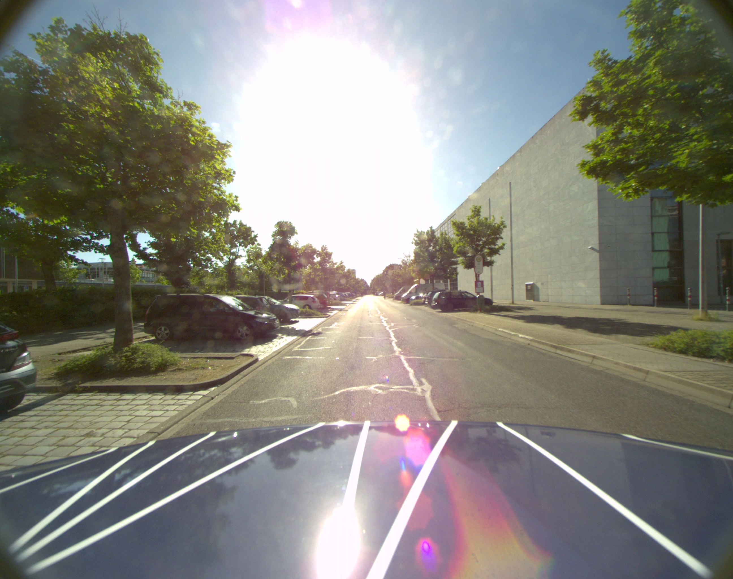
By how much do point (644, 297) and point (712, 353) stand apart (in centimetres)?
1727

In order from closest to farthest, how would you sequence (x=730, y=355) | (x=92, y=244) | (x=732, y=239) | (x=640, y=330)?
(x=730, y=355) < (x=640, y=330) < (x=92, y=244) < (x=732, y=239)

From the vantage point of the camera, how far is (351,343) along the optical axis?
8351mm

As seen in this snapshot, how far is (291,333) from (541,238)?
76.6 feet

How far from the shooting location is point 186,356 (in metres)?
7.03

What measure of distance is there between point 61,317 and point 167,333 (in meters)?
6.27

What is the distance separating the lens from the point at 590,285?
18172 mm

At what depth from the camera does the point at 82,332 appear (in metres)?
10.4

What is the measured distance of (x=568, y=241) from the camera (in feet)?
65.8

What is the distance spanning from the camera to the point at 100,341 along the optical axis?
880 cm

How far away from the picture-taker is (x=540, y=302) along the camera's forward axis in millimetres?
22597

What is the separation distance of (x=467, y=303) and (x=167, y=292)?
1971cm

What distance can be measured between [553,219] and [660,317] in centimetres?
1307

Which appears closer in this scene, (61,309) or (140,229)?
(140,229)

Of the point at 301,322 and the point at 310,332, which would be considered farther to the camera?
the point at 301,322

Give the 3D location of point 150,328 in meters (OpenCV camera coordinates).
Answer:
(-7.17, 1.20, 8.46)

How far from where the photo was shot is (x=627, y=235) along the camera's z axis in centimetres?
1733

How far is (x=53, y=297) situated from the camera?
1075 cm

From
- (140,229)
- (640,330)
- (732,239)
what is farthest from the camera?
(732,239)

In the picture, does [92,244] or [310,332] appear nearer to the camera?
[310,332]

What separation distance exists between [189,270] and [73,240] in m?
6.96

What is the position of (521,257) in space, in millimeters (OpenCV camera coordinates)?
(15651, -3524, 26157)

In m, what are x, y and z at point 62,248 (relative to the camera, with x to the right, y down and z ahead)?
(-12.72, -1.84, 10.74)
